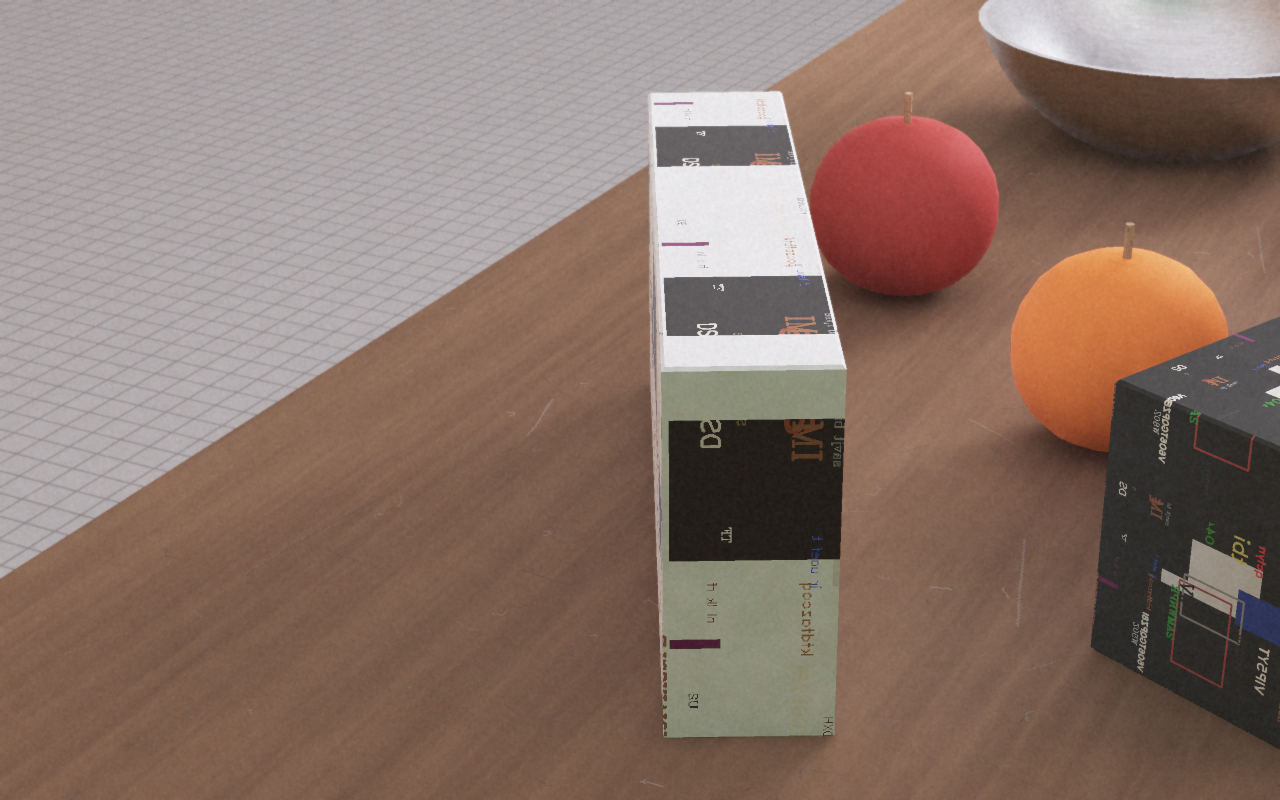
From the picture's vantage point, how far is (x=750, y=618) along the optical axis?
485 millimetres

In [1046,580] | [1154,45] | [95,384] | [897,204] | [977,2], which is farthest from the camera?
[95,384]

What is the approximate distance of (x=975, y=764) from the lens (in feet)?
1.605

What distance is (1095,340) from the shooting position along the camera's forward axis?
1.963 ft

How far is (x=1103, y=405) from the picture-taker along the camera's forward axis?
601 mm

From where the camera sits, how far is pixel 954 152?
2.332ft

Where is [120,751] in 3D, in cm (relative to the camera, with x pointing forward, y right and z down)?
(49.7, -11.9, 8.0)

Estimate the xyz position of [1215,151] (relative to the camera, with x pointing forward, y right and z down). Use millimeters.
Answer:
(843, 223, -96)

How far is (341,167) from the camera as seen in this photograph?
2820 mm

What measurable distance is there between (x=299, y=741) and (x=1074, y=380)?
239 millimetres

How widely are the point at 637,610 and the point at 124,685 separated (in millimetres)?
127

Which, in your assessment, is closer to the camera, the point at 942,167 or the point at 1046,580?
the point at 1046,580

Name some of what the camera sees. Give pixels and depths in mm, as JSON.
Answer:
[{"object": "box", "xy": [742, 424], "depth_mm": 465}]

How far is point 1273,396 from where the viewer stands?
49.2 cm

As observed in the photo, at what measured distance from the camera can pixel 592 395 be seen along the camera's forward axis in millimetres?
669

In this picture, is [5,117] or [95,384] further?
[5,117]

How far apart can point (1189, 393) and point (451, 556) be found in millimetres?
199

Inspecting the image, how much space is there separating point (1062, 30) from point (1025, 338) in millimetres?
355
